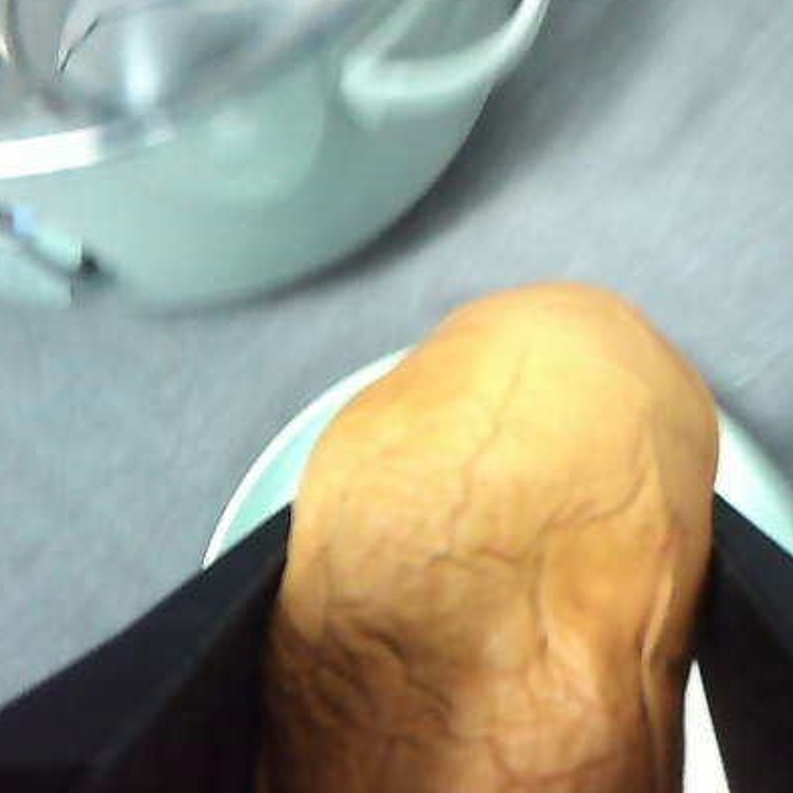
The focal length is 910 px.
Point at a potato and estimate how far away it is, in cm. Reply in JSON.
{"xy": [501, 539], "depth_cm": 9.1}
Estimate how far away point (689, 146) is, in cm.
35.6
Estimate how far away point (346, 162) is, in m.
0.272
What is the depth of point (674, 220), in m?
0.347
